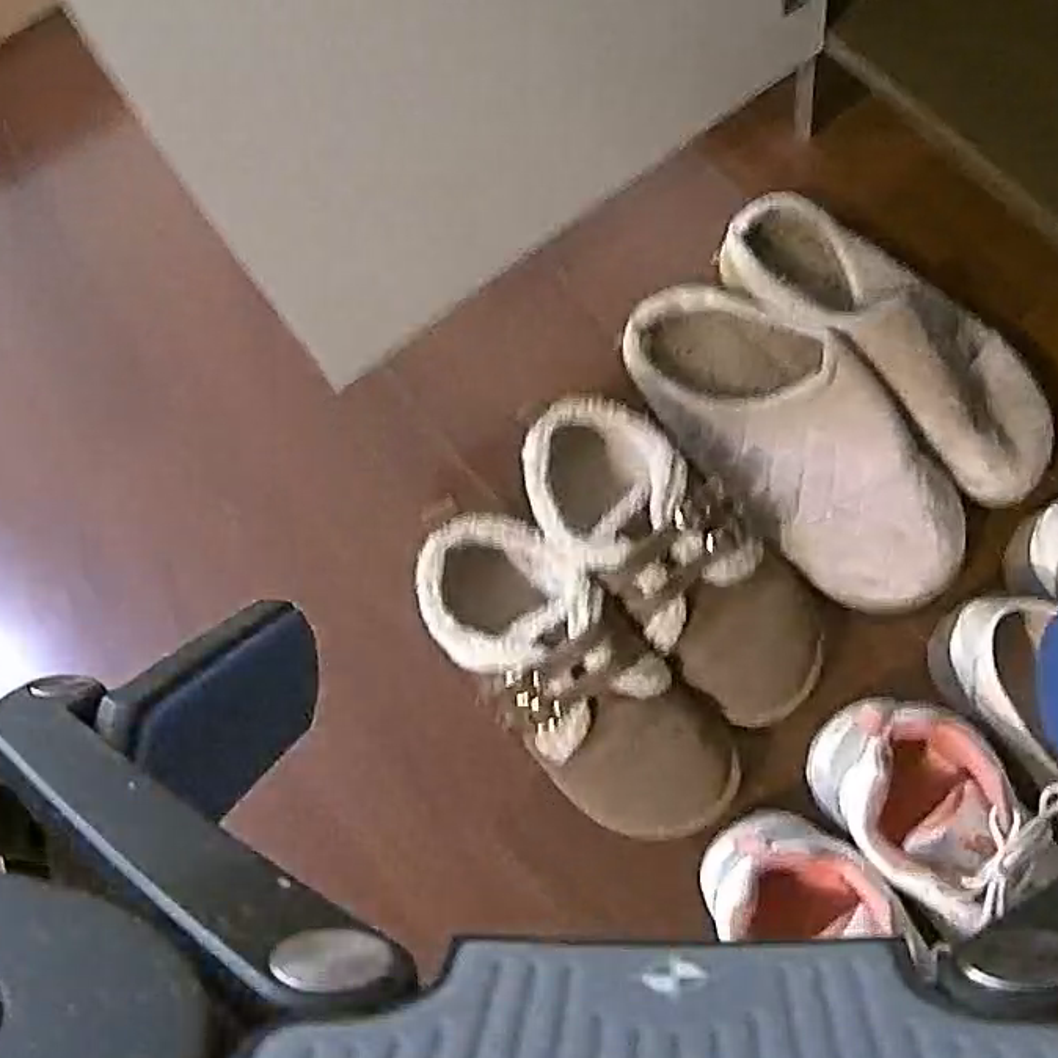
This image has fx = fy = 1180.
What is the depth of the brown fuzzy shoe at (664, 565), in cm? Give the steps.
Physical span ≈ 9.0 cm
Endpoints: (623, 605), (731, 502)
Apparent span = √((731 - 623)² + (605 - 502)²) = 149 px
Distance from the camera = focal length × physical span / apparent span = 1180 × 9.0 / 149 = 71.3 cm
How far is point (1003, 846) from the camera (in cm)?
57.5
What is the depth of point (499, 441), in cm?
78.0
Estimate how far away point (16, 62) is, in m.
0.960
